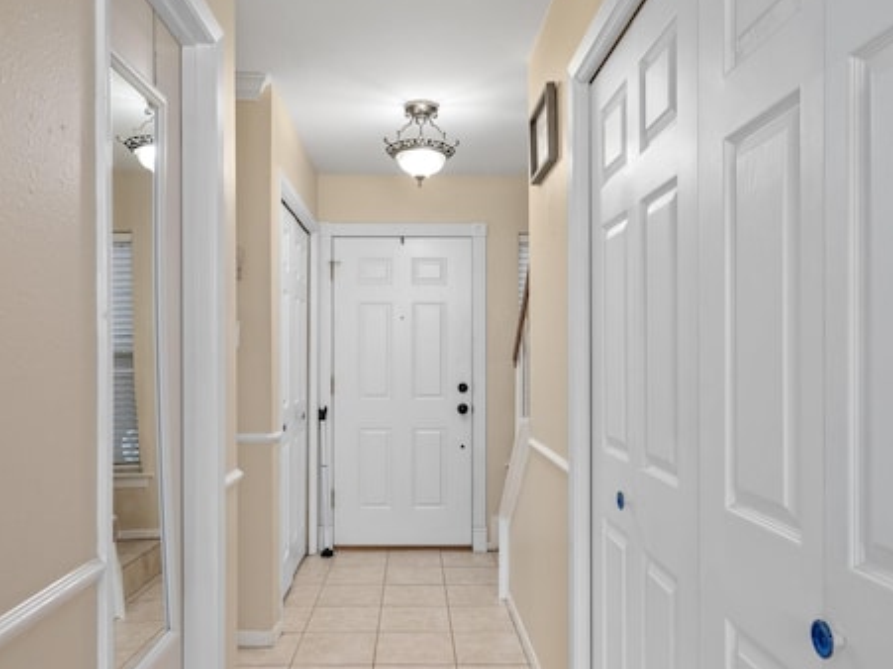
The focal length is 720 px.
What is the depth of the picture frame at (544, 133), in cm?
252.0
